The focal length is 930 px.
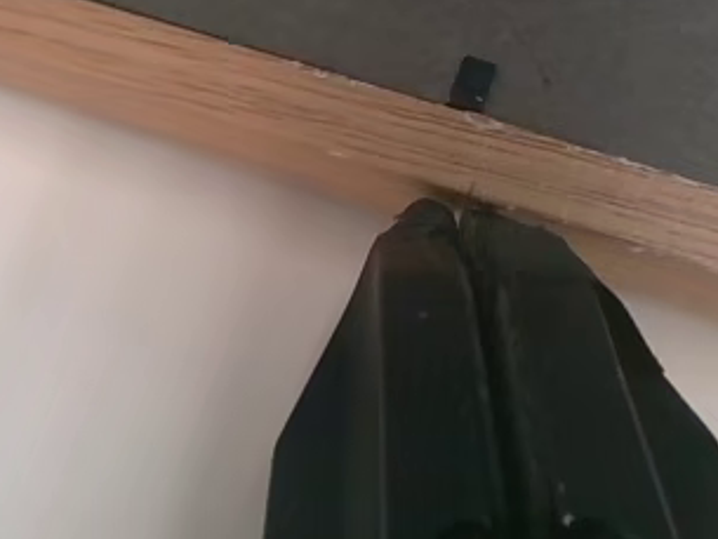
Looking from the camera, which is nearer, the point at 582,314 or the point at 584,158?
the point at 582,314

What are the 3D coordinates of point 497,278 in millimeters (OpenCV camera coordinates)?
(11, 1, 75)

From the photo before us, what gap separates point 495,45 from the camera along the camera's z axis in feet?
0.328

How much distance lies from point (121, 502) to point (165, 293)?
2.6cm

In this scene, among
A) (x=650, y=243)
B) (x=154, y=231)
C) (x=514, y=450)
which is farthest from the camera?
(x=154, y=231)

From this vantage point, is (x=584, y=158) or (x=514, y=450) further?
(x=584, y=158)

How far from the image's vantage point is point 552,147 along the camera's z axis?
9.6 centimetres

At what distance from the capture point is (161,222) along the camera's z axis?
12.5 centimetres

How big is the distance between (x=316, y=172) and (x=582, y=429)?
0.055 metres

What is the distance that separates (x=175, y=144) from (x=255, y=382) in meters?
0.034

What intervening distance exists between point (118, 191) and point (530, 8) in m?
0.060

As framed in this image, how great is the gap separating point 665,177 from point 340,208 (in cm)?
4.4

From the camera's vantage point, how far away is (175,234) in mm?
124

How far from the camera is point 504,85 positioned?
0.099 m

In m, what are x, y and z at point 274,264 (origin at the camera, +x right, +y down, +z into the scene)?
(-0.011, -0.001, 0.122)

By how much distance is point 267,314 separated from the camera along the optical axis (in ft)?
0.396

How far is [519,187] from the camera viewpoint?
0.096 meters

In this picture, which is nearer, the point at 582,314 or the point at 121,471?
the point at 582,314

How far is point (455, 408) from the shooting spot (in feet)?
0.209

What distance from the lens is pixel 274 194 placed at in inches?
4.89

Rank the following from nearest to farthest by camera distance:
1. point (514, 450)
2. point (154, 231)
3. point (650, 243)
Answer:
1. point (514, 450)
2. point (650, 243)
3. point (154, 231)

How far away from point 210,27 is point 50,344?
0.156 feet

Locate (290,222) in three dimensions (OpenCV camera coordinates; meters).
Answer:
(-0.009, -0.006, 0.123)
